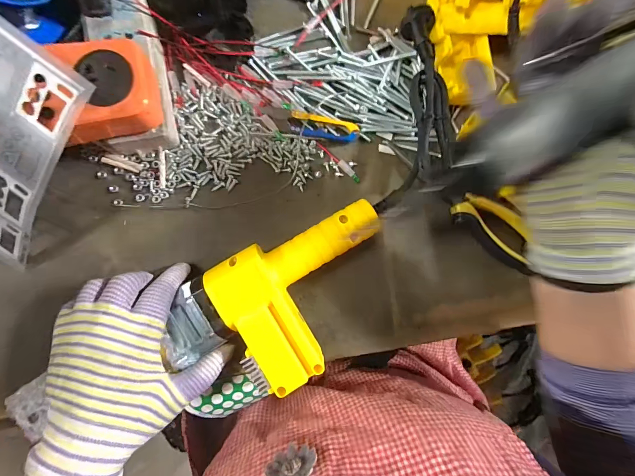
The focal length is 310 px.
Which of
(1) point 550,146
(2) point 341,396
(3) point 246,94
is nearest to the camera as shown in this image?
(1) point 550,146

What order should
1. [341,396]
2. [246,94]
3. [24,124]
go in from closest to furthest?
[24,124] < [341,396] < [246,94]

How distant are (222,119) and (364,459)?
303 mm

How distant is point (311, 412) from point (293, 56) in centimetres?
33.3

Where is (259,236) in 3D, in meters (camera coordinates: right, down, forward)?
(-0.057, -0.001, 0.310)

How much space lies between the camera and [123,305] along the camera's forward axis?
0.230 metres

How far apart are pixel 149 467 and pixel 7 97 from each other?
1.089 m

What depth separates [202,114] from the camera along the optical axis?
0.978 ft

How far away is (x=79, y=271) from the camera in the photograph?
0.928 feet

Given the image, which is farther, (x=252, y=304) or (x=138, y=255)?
(x=138, y=255)

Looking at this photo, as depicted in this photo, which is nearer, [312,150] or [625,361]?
[625,361]

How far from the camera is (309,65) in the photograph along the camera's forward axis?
312 mm

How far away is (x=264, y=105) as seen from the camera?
0.303 meters

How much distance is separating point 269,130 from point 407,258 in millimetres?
185

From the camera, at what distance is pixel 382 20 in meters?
0.330

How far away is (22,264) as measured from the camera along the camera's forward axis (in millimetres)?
263

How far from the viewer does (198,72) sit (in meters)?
0.297

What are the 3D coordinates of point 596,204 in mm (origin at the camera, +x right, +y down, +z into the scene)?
(165, -20, 185)

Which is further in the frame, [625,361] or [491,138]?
[625,361]

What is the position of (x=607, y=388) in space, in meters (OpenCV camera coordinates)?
(0.212, 0.110, 0.228)

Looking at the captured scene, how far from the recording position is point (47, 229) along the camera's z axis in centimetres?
28.0

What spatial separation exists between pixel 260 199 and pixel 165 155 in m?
0.095

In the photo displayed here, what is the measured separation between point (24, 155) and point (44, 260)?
10.6 centimetres
